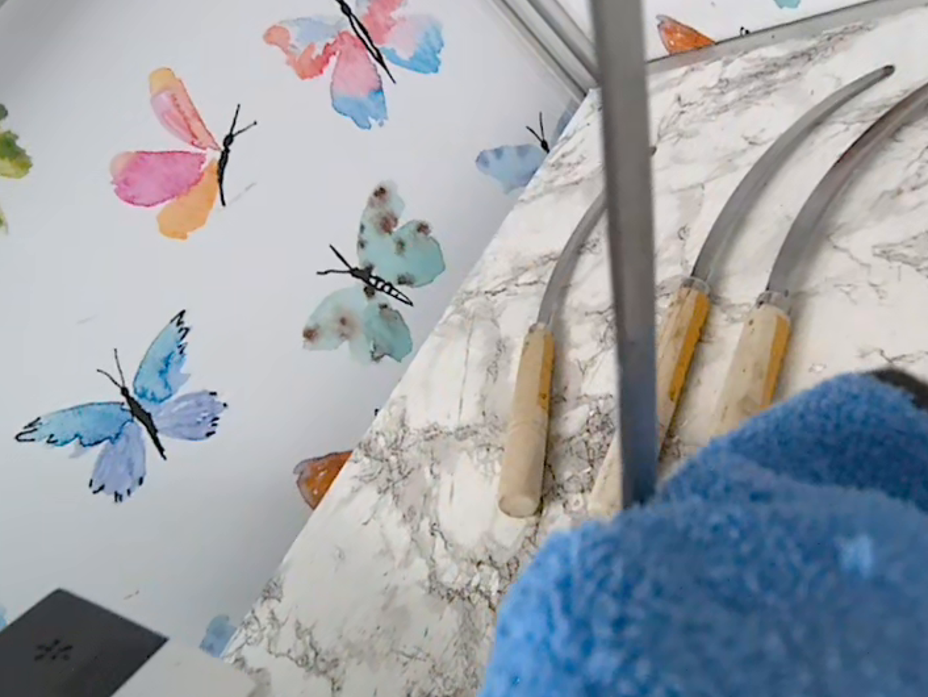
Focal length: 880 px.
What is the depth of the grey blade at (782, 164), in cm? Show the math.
Physical size ≈ 14.0 cm
Endpoints: (692, 270), (857, 78)
Size in pixels = √((857 - 692)² + (270 - 78)²) = 253 px
Distance from the camera = focal length · physical size / size in pixels = 880 · 14.0 / 253 = 48.7 cm
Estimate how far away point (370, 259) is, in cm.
75.6
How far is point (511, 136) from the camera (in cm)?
80.4
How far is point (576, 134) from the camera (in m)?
0.746
